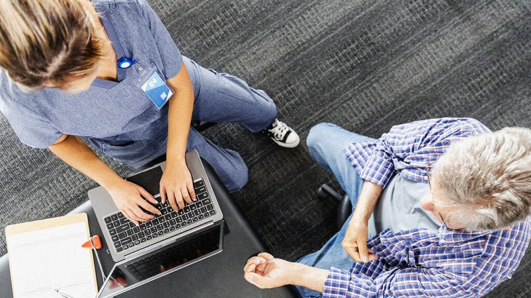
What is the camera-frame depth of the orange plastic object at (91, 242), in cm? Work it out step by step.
Edges: (81, 244), (101, 244)
Physical span parallel to the image plane ≈ 6.1 cm
Apparent span = 101 - 81 = 20 px
Focal length ≈ 360 px
Depth = focal length * physical span / apparent span = 360 * 6.1 / 20 = 109.8 cm
